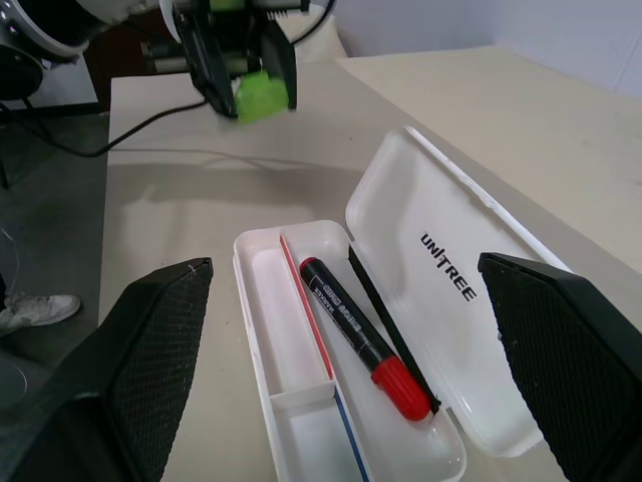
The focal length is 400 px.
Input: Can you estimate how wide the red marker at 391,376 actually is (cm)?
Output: About 1.6 cm across.
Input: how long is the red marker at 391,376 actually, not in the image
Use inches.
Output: 4.8 in, roughly.
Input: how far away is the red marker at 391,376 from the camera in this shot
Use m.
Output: It's about 0.210 m away.
